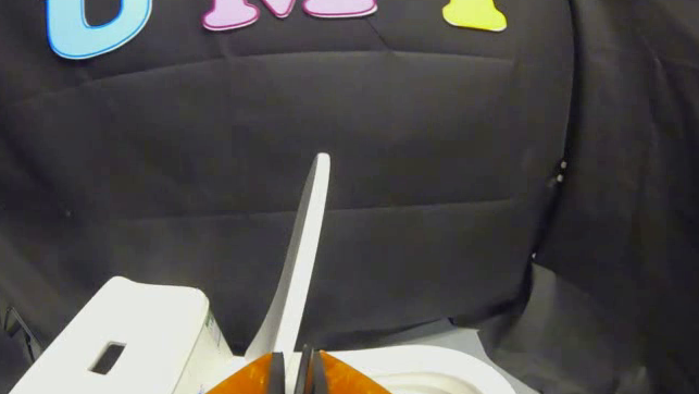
**What's the depth of point x=439, y=32 in this frame, in cm?**
70.0 cm

**Let me know the depth of point x=524, y=325. (Unit: cm)**
105.4 cm

**Is point x=485, y=109 or point x=491, y=353 the nearer one?**
point x=485, y=109

**Estimate the camera's range to point x=500, y=186. (Unit: cm)**
88.8 cm

**From where this photo was taken, how far away is point x=181, y=90, in cm?**
69.5 cm

**Length of the straight line joining point x=439, y=32 and point x=564, y=103, in cm?**
41.9 cm

**I want to know how far point x=564, y=103 is from the camera. (Unit: cm)**
79.5 cm

